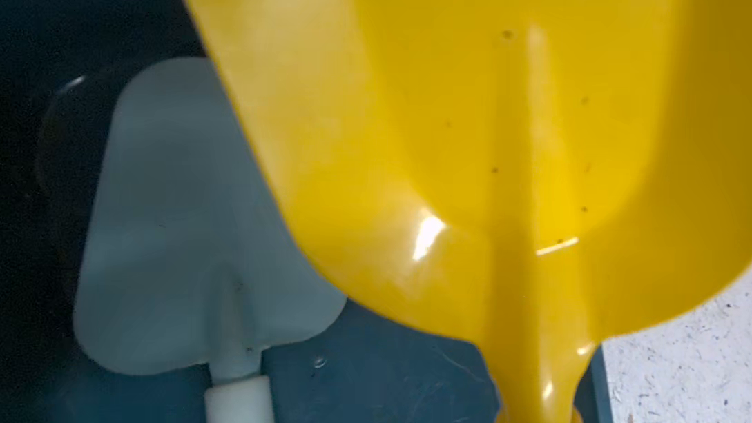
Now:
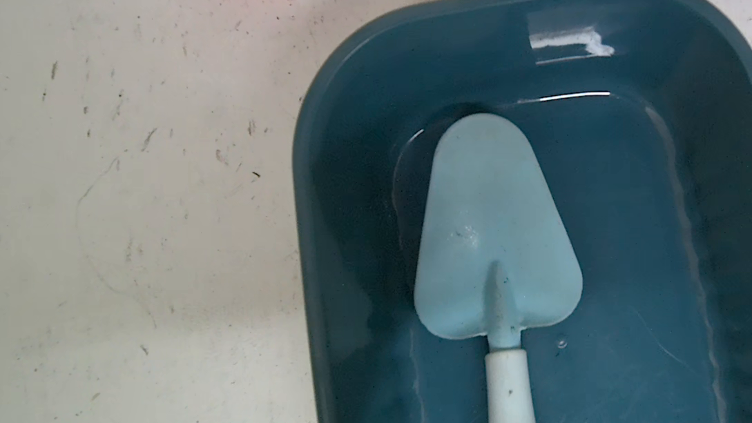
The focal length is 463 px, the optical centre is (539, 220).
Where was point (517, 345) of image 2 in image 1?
[256, 371]
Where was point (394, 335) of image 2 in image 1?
[37, 385]
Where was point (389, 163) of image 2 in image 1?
[32, 114]
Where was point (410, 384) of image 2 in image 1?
out of view
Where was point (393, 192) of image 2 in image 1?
[40, 158]
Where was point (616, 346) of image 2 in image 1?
[389, 358]
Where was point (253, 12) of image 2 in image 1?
out of view
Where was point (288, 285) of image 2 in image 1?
out of view
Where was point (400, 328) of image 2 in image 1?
[50, 364]
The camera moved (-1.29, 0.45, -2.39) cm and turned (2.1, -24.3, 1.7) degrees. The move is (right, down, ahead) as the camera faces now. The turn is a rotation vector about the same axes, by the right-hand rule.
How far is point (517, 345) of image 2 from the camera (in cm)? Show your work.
Same point in image 1: (256, 371)
Lens distortion: small, but non-square pixels can throw off triangulation
Estimated depth: about 20.3 cm
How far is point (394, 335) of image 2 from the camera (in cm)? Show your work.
Same point in image 1: (37, 385)
Lens distortion: small, but non-square pixels can throw off triangulation
Estimated depth: about 20.3 cm
